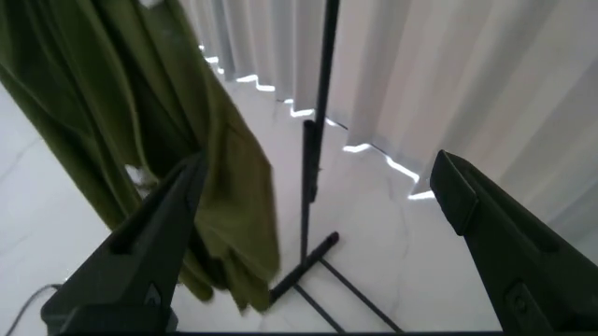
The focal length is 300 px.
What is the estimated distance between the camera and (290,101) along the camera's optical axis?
1824 millimetres

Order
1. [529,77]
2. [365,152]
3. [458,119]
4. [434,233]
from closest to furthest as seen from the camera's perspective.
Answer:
1. [529,77]
2. [458,119]
3. [434,233]
4. [365,152]

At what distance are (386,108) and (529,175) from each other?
61.7cm

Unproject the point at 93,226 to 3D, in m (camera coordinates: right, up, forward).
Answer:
(-0.849, -0.245, 1.260)

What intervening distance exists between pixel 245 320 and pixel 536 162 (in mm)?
1151

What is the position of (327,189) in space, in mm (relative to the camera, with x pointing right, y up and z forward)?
(152, -98, 1433)

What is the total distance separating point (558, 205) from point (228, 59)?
178.9cm

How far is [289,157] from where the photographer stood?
1.565m

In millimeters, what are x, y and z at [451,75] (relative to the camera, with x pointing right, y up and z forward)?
(562, 335, 1073)

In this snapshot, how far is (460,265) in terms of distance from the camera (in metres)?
1.195

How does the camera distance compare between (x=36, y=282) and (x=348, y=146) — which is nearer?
(x=36, y=282)

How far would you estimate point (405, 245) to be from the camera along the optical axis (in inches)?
49.23

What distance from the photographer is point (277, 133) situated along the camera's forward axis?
1.672m

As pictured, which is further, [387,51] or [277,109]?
[277,109]

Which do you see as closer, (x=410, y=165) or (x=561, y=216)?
(x=561, y=216)

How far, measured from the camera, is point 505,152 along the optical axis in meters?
1.078

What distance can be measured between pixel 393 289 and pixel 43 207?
151.7 cm

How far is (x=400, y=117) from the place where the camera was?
4.475 feet

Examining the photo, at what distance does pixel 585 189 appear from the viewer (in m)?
0.927

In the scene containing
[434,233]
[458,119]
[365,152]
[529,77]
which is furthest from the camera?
[365,152]

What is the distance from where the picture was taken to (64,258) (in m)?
1.174

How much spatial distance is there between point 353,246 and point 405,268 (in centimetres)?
21.5

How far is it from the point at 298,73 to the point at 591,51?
3.701 feet
